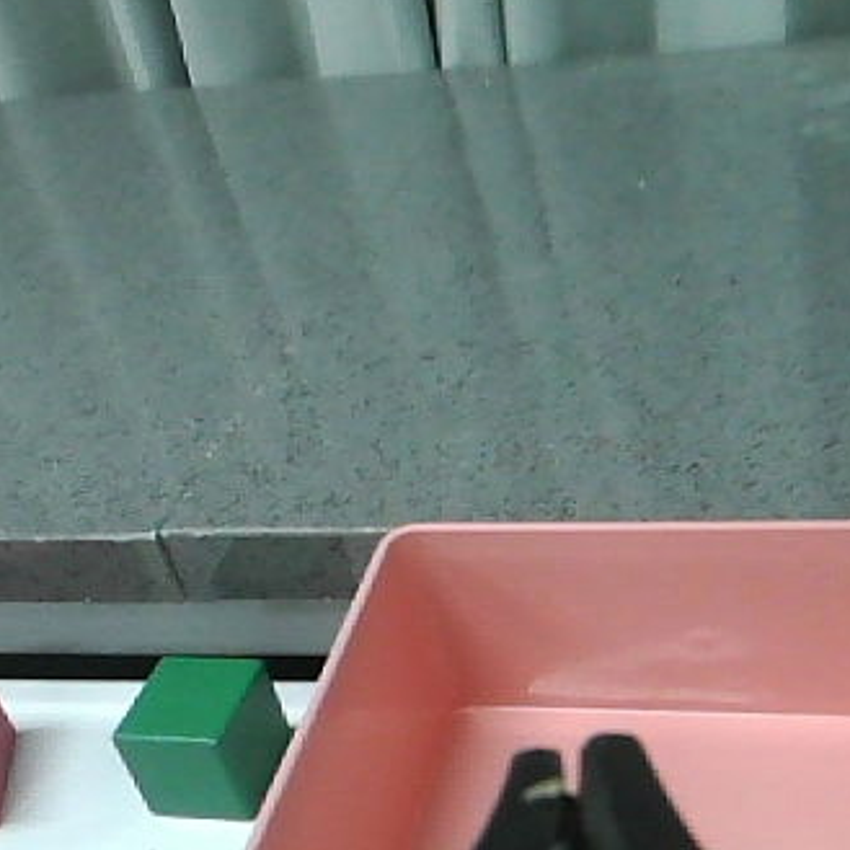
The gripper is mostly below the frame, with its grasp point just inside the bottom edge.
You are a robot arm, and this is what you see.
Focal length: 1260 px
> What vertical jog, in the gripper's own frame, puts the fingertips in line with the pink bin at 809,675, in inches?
7.1 in down.
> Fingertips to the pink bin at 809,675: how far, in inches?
Approx. 16.3 in.
